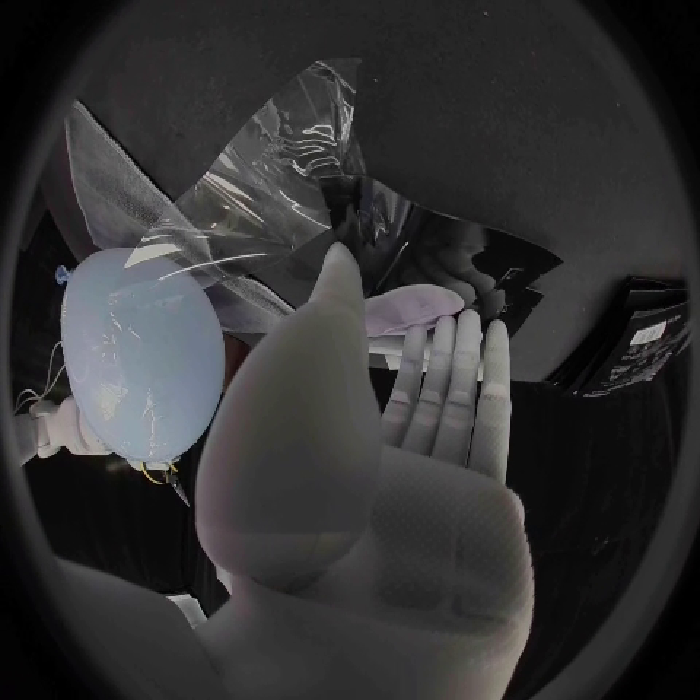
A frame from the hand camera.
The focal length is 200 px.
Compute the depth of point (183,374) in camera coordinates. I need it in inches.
It's about 5.1 in away.
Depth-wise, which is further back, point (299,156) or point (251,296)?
Looks like point (251,296).
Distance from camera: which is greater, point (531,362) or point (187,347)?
My answer is point (531,362).
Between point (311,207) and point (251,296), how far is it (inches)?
Somewhere around 4.5 in.
